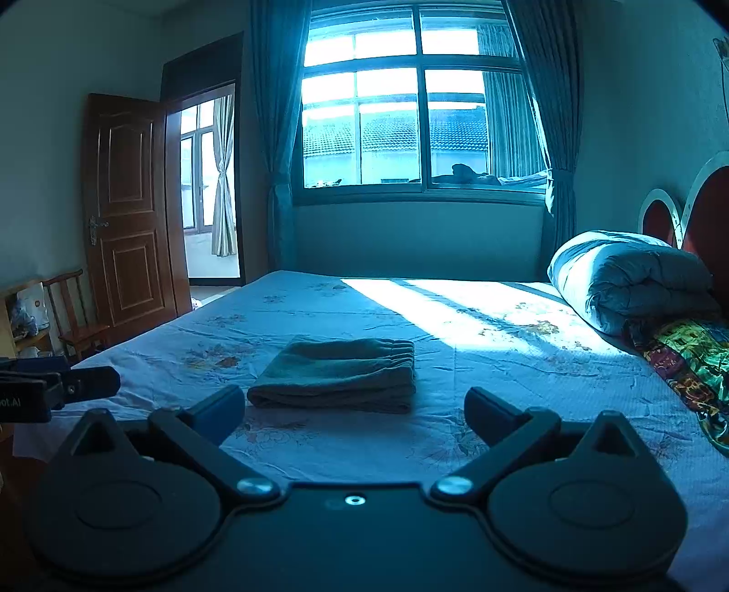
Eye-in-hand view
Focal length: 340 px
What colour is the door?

The door is brown.

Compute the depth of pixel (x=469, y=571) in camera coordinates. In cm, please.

About 4 cm.

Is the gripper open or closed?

It is open.

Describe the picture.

A gripper faces a bed with a floral sheet, a folded cloth and a bundled quilt, in a room with a large curtained window and an open door.

